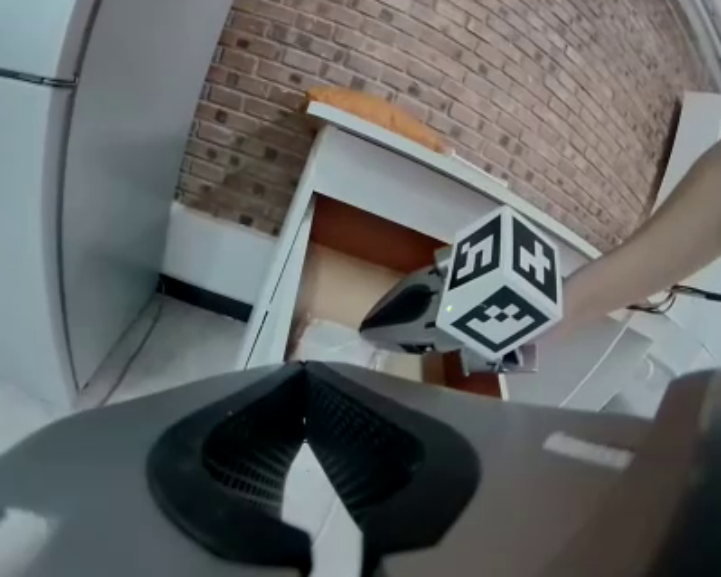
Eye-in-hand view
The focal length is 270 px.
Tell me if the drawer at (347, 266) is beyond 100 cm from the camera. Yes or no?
no
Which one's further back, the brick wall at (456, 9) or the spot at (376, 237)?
It would be the brick wall at (456, 9).
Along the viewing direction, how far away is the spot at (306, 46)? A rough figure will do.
Roughly 58 cm.
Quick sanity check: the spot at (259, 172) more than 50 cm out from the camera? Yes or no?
yes
